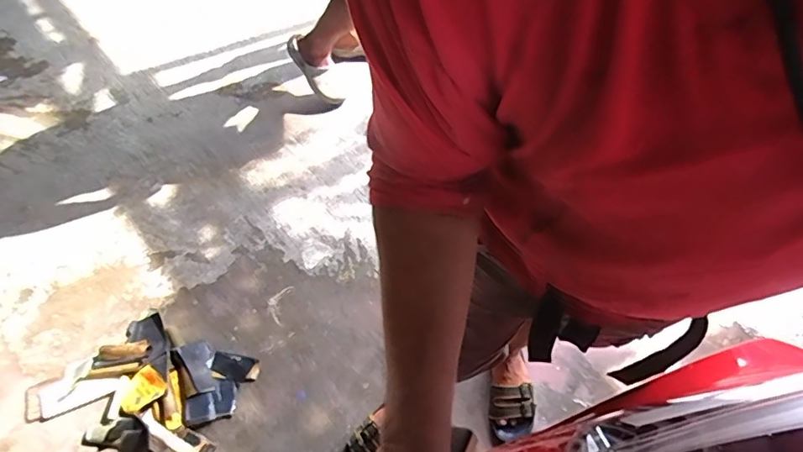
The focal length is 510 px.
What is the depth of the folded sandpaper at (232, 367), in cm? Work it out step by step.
Opposite edges: (211, 363), (259, 373)
Real size ≈ 12.7 cm
Size in pixels = sqrt((259 - 211)^2 + (373 - 363)^2) = 49 px
Depth = focal length * real size / size in pixels = 510 * 12.7 / 49 = 132.2 cm
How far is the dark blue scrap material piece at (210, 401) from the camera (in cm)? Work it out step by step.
Opposite edges: (184, 412), (236, 394)
Real size ≈ 13.8 cm
Size in pixels = sqrt((236 - 184)^2 + (412 - 394)^2) = 55 px
Depth = focal length * real size / size in pixels = 510 * 13.8 / 55 = 128.0 cm
